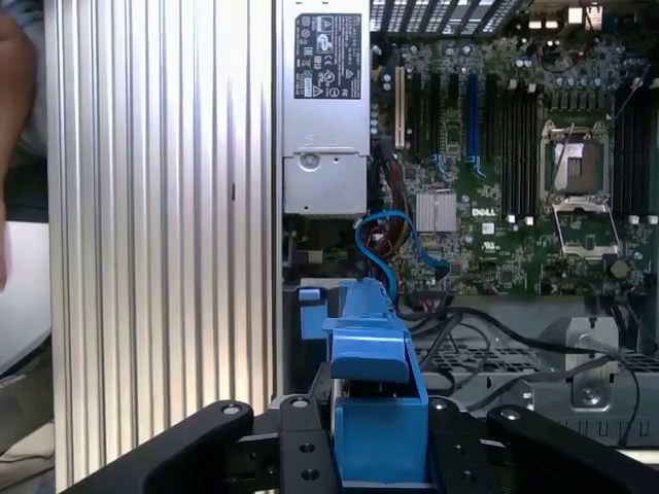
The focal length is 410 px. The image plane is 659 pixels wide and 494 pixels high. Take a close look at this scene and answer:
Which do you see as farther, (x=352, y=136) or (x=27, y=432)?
(x=27, y=432)

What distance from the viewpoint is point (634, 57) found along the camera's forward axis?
0.445 meters

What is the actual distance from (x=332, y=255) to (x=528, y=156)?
251 millimetres

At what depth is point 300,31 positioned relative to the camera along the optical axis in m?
0.303

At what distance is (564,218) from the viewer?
1.494ft

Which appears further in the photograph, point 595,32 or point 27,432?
point 27,432

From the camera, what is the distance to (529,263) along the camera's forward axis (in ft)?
1.501

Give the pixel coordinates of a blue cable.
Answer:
[362, 238]

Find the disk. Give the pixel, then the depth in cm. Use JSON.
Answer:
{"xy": [377, 360], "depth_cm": 10.9}

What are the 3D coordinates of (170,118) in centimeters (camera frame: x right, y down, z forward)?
(-18.1, -15.3, 46.4)

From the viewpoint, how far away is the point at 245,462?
107 millimetres

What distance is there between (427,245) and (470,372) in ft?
0.462

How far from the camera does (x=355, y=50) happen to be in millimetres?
303

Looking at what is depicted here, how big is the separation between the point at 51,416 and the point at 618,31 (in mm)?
818

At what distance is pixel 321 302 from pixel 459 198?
0.727ft

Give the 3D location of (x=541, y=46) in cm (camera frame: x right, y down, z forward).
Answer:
(23.0, -22.3, 43.7)

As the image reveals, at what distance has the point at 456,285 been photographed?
45.6 cm

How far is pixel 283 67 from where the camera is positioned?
0.303m
